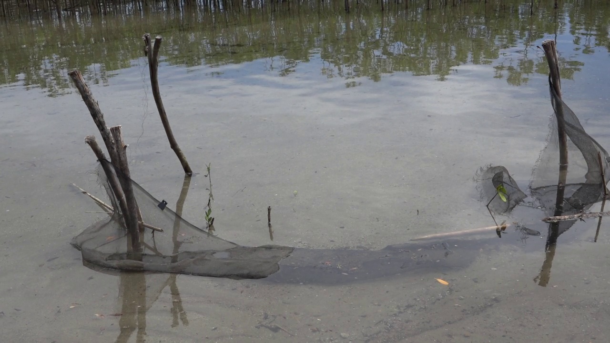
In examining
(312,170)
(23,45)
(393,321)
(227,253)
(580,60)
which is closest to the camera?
(393,321)

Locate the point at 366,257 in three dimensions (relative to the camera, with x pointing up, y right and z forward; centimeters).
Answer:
(-47, 34, 292)

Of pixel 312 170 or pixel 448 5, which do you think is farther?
pixel 448 5

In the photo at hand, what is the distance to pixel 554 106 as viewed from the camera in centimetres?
341

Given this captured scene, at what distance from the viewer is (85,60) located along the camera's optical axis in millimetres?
8641

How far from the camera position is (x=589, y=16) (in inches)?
387

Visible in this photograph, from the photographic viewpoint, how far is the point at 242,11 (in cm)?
1377

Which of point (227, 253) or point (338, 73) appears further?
point (338, 73)

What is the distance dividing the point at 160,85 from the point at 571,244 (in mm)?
5216

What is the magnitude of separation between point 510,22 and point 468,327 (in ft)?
29.0

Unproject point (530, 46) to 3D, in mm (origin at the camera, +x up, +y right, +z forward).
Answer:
(1813, 3263, 7688)

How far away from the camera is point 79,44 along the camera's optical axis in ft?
33.3

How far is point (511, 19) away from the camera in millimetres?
10109

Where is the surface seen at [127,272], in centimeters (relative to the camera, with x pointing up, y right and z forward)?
(-55, -97, 292)

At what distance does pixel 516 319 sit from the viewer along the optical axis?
241 centimetres

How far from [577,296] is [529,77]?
410 centimetres

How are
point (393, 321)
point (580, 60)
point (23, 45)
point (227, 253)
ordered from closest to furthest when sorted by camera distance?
1. point (393, 321)
2. point (227, 253)
3. point (580, 60)
4. point (23, 45)

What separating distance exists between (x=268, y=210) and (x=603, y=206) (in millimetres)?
2088

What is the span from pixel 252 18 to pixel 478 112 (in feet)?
27.6

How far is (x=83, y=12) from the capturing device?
1487cm

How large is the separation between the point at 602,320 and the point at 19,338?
8.70 ft

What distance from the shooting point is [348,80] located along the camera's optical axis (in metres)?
6.52

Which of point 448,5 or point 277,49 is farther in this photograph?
point 448,5
